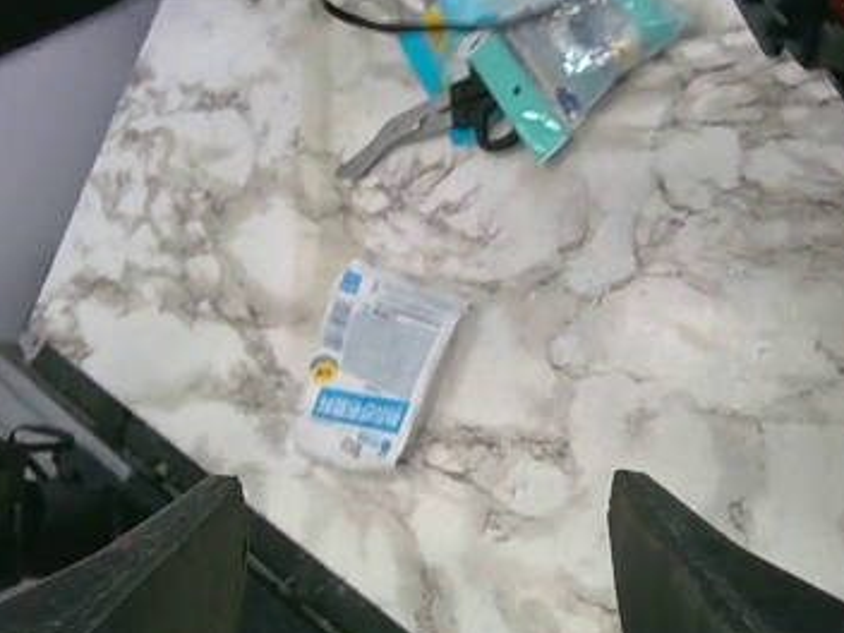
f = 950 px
what's the side-to-side gap from the fingers to the blue-white sachet located at x=382, y=360
Reply in plain English.
Answer:
The side offset from the fingertips to the blue-white sachet located at x=382, y=360 works out to 3.5 centimetres left.
how far ahead along the gripper direction is the blue-white sachet located at x=382, y=360
Reply in plain English.
Answer:
The axial distance from the jaws to the blue-white sachet located at x=382, y=360 is 23.7 centimetres.
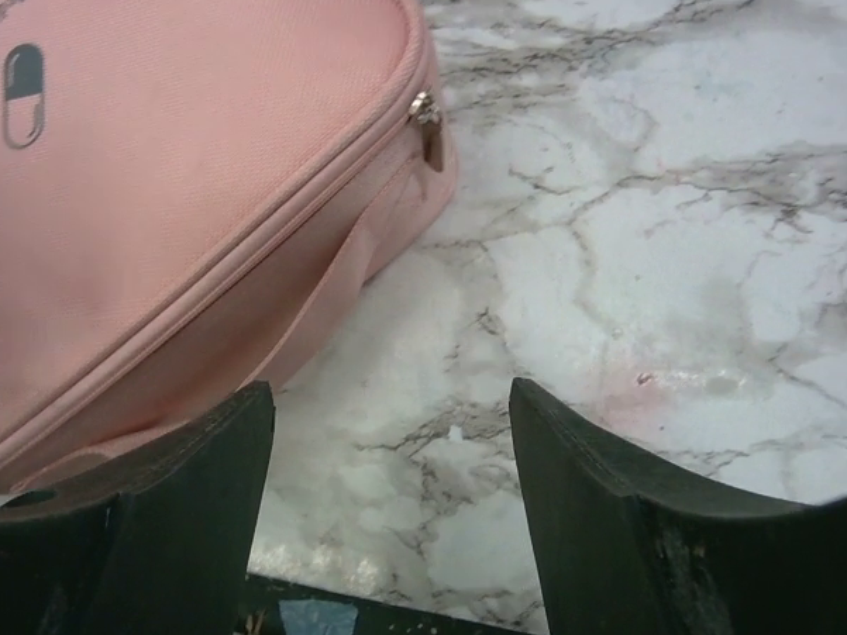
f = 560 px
what's the side-to-side gap from the fingers to the kit located at x=143, y=193
Reply in plain English.
Answer:
The side offset from the fingertips to the kit located at x=143, y=193 works out to 8.0 centimetres left.
how far ahead along the gripper direction is the kit located at x=143, y=193
Reply in plain English.
Answer:
The axial distance from the jaws to the kit located at x=143, y=193 is 6.5 centimetres.
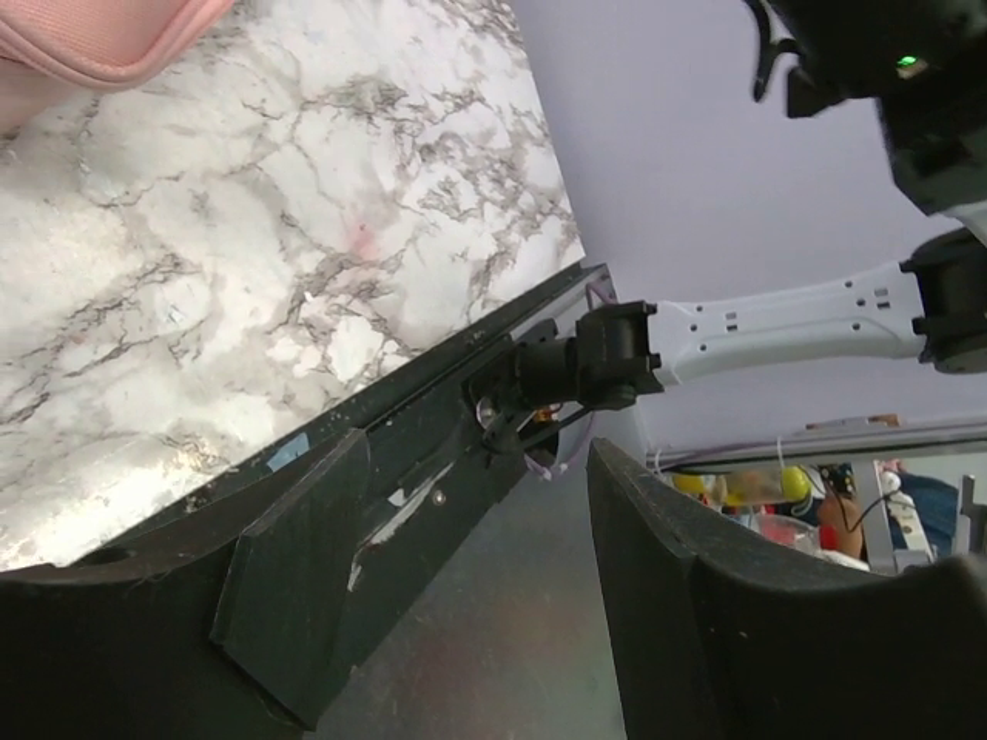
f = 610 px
what's the side-to-side gap from the fingers to the kit located at x=93, y=37
Reply in plain English.
Answer:
The side offset from the fingertips to the kit located at x=93, y=37 works out to 12.8 centimetres left.
how far ahead along the gripper direction is the kit located at x=93, y=37
Reply in plain English.
Answer:
The axial distance from the jaws to the kit located at x=93, y=37 is 13.3 centimetres.
